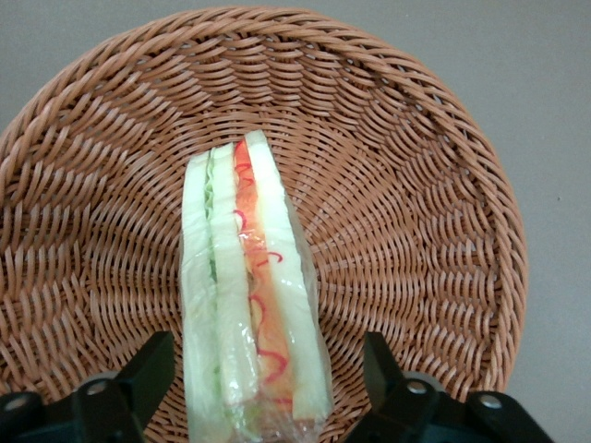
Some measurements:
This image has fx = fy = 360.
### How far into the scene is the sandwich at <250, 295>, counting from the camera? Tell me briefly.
13.0 cm, roughly.

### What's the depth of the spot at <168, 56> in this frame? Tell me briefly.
Approximately 18.0 cm.

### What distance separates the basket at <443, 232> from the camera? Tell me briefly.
Somewhere near 21.6 cm.

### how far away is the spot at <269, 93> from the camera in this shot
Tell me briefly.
It's 21.2 cm away.

